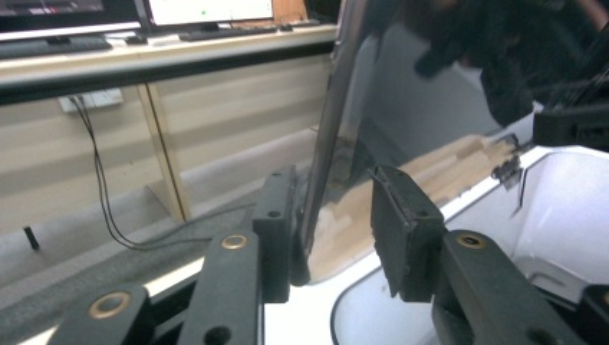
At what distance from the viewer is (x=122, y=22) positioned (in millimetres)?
1260

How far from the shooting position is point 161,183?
1346 millimetres

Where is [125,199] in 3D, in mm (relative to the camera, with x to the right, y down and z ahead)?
(-905, 137, 1572)

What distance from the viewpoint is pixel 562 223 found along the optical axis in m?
0.233

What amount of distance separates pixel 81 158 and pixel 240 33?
2.639 feet

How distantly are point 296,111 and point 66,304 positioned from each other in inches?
47.48

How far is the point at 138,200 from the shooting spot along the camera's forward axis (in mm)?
1560

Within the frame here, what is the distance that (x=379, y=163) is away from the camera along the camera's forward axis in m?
0.105

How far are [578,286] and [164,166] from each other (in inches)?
50.66

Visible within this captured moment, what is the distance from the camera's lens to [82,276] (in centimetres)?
115.8

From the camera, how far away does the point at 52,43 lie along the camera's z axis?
46.42 inches

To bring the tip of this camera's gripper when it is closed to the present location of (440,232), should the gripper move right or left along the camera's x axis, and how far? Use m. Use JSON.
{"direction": "right", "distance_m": 0.022}

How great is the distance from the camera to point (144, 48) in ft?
3.701

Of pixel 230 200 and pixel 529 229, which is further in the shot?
pixel 230 200

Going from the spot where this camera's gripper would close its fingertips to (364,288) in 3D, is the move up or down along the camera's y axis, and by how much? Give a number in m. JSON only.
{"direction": "down", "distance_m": 0.038}

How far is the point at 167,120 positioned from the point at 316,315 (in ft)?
4.126

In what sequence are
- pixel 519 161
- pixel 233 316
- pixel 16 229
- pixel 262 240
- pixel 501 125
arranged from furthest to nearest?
pixel 16 229 > pixel 519 161 > pixel 501 125 > pixel 262 240 > pixel 233 316

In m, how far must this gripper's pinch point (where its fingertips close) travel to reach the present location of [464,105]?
0.074

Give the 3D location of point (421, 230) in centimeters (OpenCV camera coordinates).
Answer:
(2.8, 1.4, 7.4)

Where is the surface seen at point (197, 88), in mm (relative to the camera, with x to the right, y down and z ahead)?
(-423, -333, 1235)

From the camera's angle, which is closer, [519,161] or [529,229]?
[519,161]

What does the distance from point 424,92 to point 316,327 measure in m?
0.084

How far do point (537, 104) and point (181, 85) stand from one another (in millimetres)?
1215

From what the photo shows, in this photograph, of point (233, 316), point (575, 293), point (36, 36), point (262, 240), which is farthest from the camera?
point (36, 36)

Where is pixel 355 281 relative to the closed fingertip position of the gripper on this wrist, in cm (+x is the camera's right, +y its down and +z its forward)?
(0.8, 3.4, 0.2)

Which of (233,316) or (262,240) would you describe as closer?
(233,316)

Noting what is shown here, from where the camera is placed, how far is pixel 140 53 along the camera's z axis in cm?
104.7
